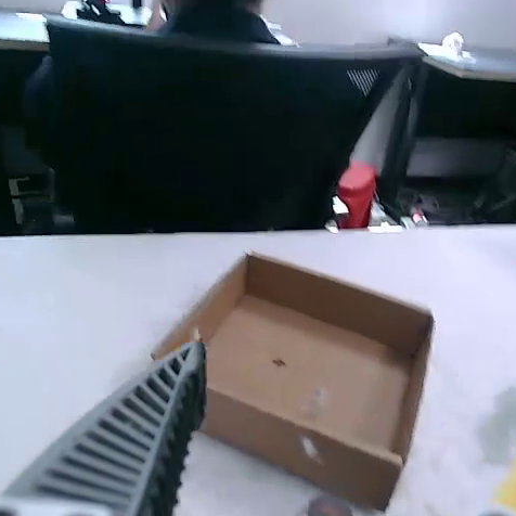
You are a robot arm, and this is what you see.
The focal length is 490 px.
For the brown cardboard box near 318,358, the width is 6 inches.
